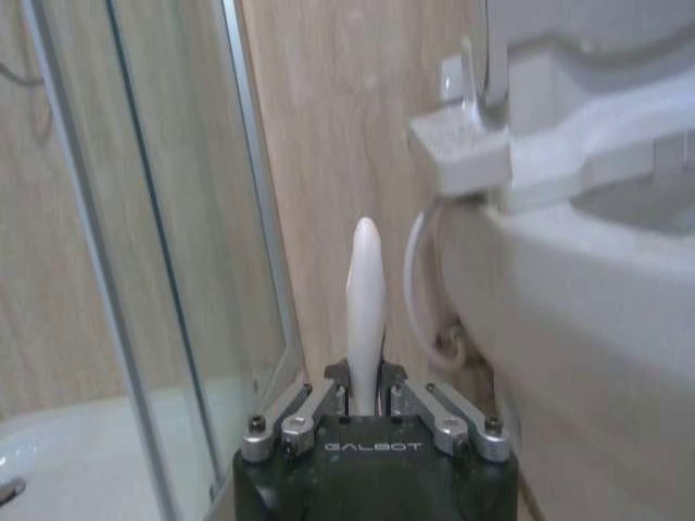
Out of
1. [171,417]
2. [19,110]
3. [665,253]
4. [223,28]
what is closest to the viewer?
[665,253]

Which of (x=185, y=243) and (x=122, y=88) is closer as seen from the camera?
(x=122, y=88)

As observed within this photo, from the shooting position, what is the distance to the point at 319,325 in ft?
2.799

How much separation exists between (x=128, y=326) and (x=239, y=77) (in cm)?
51.2

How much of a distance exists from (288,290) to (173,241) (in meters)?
0.369

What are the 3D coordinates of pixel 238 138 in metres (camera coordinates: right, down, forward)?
(-0.240, -0.209, 0.773)

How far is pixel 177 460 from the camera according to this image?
48.4cm

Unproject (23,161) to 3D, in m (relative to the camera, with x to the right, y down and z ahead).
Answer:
(-0.829, -0.201, 0.908)

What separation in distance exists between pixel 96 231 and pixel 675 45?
709mm

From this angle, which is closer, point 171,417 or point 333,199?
point 171,417

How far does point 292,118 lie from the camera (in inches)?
32.08

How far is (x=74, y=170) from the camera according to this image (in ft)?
1.298

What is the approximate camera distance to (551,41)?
433 mm

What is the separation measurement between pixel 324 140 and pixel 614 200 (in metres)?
0.560

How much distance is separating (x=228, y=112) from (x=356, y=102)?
27.7cm

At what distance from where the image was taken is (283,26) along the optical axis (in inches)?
31.31

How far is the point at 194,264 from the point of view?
554 millimetres

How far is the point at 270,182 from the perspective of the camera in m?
0.839

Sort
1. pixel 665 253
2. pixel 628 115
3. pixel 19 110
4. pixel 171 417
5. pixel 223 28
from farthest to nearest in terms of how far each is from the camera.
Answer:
pixel 19 110 → pixel 223 28 → pixel 171 417 → pixel 628 115 → pixel 665 253

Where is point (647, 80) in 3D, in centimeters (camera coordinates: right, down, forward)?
(37.4, -17.3, 43.5)

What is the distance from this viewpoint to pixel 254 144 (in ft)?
2.648

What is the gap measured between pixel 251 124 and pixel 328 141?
17.6 centimetres

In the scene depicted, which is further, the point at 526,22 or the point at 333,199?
the point at 333,199
